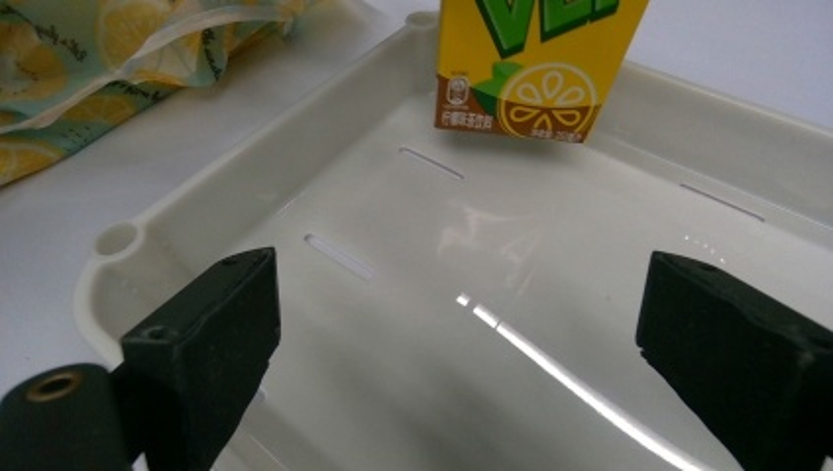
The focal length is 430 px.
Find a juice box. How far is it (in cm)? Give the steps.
Location: (531, 52)
Edges: (439, 70), (615, 70)
Size in the image = 615 - 439 = 176 px
True size ~ 6.3 cm
Distance from the camera = focal length * true size / size in the image = 430 * 6.3 / 176 = 15.4 cm
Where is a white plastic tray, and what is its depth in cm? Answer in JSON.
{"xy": [464, 242], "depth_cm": 17.3}
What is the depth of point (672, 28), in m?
0.276
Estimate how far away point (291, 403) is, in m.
0.139
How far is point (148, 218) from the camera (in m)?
0.136
